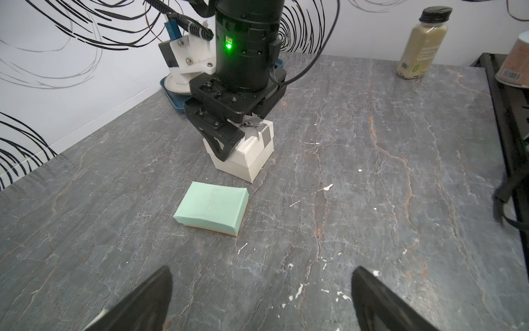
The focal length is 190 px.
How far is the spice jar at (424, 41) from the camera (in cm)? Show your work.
Physical size: about 5.7 cm
Opposite edges: (410, 34), (438, 48)
Size in pixels = sqrt((438 - 410)^2 + (48 - 34)^2) = 31 px
Distance = focal length * physical size / size in pixels = 190 * 5.7 / 31 = 34.9 cm
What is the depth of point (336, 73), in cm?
45.6
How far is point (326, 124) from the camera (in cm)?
34.1
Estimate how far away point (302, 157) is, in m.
0.296
